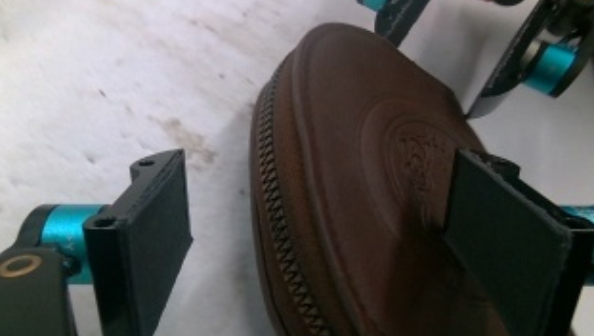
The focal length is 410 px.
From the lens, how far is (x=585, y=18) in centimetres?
14.2

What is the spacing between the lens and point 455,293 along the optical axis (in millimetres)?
93

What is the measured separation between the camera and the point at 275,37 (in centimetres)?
18.1

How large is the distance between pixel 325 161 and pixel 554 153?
16.8cm

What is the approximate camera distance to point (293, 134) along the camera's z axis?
0.305 ft

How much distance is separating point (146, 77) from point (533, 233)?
0.413ft

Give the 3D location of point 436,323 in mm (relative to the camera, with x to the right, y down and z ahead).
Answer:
(28, 32, 85)

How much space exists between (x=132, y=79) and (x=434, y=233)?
0.357 ft

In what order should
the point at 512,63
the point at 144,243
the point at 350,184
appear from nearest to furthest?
the point at 144,243 → the point at 350,184 → the point at 512,63

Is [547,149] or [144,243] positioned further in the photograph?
[547,149]

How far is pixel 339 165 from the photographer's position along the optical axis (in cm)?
9.2

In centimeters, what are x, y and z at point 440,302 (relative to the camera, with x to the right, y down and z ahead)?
(3.0, 2.9, 8.9)

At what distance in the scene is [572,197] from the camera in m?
0.193

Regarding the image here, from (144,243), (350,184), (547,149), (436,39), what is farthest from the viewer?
(436,39)

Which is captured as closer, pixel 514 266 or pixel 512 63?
pixel 514 266

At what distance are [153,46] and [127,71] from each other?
17 mm

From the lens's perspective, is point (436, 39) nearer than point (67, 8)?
No

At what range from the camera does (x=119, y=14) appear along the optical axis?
15.7cm

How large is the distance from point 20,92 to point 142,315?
9.3 centimetres

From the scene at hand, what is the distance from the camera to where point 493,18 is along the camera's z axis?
269 mm

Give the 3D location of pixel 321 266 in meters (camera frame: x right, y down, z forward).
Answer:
(0.005, 0.019, 0.080)

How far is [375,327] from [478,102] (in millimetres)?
102

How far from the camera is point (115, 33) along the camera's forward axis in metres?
0.150
